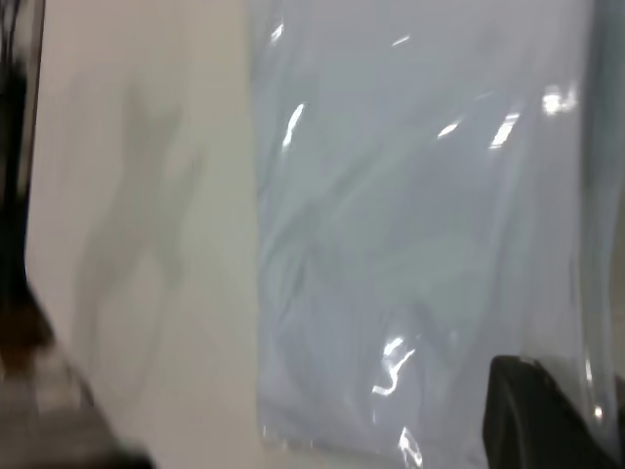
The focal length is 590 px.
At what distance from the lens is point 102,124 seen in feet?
1.561

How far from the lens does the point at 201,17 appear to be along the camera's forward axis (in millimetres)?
341

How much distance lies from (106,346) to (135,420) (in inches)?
2.87

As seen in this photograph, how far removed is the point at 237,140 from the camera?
12.15 inches

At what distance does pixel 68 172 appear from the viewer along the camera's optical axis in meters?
0.545

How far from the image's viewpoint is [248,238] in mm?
300

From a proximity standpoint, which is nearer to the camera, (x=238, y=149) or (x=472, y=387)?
(x=472, y=387)

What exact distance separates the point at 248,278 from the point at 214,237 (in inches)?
1.66

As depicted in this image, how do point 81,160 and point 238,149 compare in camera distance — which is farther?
point 81,160

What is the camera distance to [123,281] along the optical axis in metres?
0.441

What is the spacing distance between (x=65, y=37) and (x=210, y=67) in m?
0.291

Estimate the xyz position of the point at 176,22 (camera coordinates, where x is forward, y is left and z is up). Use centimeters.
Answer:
(36.8, 8.0, 13.3)

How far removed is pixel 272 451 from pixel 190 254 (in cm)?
12.7

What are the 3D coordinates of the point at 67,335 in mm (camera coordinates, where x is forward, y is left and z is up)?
(548, 219, -88)

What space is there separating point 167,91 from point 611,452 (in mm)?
333

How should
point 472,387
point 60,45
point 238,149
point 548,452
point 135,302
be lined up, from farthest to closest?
point 60,45 → point 135,302 → point 238,149 → point 472,387 → point 548,452

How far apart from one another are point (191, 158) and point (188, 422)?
0.158 meters

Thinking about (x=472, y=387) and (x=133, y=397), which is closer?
(x=472, y=387)

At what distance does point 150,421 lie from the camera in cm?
40.7

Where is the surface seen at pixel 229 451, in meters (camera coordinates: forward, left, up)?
(0.318, 0.042, -0.113)

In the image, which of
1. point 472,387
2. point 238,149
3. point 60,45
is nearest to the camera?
point 472,387

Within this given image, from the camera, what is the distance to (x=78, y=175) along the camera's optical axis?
1.719 ft

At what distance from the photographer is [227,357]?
318 millimetres
